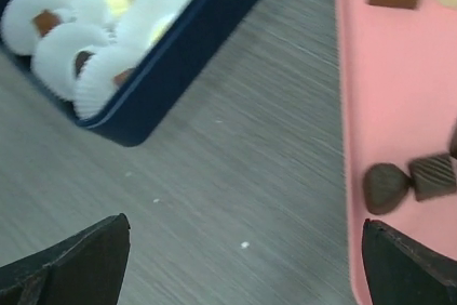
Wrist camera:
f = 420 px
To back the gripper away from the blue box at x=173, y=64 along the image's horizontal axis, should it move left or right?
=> right
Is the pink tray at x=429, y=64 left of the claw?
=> no
